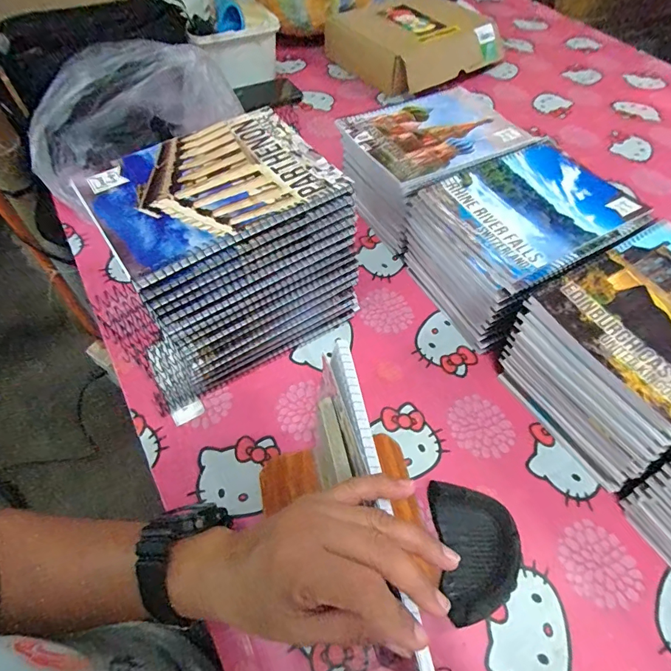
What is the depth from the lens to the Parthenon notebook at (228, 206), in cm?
36.7
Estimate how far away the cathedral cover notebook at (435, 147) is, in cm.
52.5
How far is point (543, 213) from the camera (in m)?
0.45
